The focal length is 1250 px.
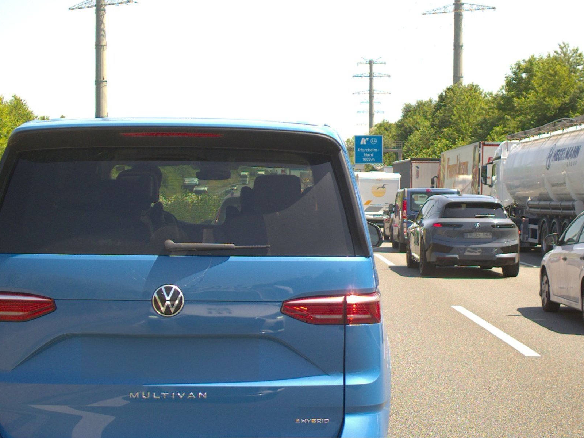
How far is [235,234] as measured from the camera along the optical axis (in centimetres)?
505

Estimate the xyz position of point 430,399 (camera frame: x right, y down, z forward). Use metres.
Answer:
(1.07, 1.38, 9.66)

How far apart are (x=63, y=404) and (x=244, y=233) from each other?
98cm

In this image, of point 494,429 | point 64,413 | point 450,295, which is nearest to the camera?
point 64,413

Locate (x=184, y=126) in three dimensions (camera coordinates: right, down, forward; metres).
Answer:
(-0.48, -0.41, 5.55)

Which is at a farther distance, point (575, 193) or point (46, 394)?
point (575, 193)

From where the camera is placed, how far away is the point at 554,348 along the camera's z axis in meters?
13.1

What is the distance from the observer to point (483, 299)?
19.6m

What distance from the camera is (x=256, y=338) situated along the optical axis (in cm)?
498

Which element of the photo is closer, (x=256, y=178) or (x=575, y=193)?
(x=256, y=178)

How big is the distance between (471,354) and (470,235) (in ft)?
41.1

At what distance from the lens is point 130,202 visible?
554 cm

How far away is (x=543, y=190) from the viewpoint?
37340mm

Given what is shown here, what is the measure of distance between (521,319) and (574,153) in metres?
17.2

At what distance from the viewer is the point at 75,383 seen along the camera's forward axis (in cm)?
504

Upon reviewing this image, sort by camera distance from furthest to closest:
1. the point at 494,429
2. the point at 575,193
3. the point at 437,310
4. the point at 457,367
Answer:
the point at 575,193
the point at 437,310
the point at 457,367
the point at 494,429

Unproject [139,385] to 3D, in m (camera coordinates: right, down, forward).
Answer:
(-0.61, 0.66, 5.01)

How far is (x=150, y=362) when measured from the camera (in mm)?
5018

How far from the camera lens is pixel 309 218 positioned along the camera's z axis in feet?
16.8

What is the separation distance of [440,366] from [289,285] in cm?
684

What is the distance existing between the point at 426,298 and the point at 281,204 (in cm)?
1462

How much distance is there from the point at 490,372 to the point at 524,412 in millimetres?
1957
